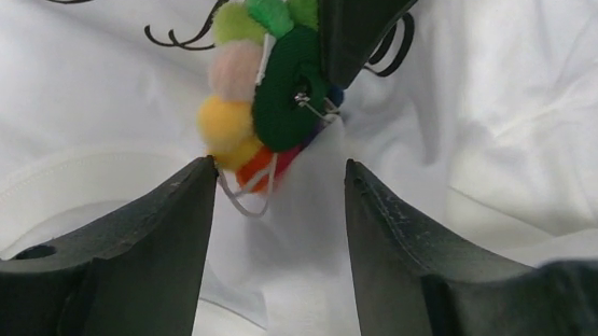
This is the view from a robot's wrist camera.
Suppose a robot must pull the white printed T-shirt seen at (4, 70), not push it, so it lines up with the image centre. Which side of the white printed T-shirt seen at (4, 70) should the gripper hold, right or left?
Right.

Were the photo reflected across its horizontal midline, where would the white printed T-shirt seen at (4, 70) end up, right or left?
Left.

